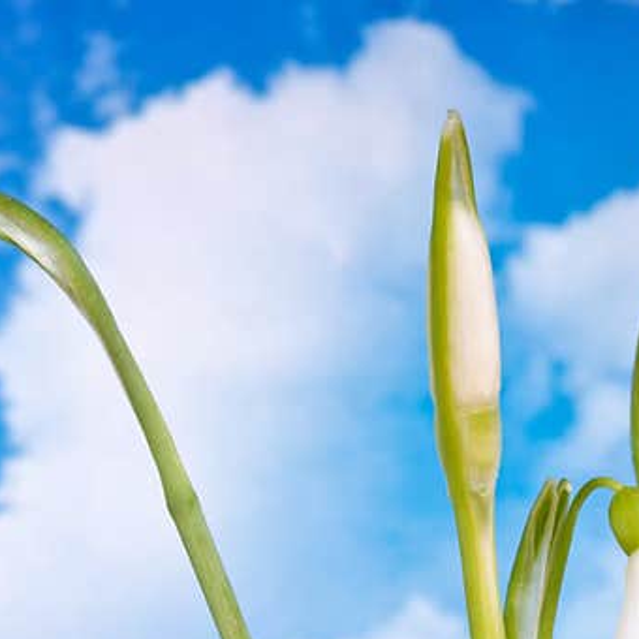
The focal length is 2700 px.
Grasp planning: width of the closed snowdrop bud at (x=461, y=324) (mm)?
My estimate is 6 millimetres.

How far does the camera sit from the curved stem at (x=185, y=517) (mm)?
223 millimetres, roughly.

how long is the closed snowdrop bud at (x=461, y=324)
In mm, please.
Maybe 29 millimetres.

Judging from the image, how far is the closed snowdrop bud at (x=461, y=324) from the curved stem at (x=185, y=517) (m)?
They're about 0.031 metres apart.

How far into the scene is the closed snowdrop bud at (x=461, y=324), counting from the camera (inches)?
Looks like 8.2 inches.

